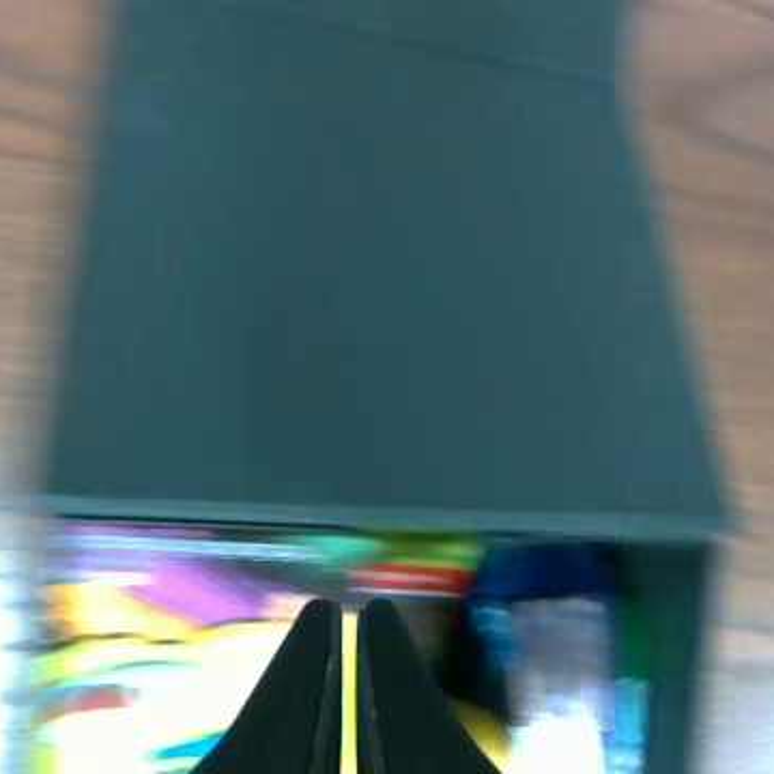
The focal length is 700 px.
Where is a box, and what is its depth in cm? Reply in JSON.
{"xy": [375, 351], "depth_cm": 20.1}
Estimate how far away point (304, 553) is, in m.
0.179
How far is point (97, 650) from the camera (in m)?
0.169
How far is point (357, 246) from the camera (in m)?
0.213
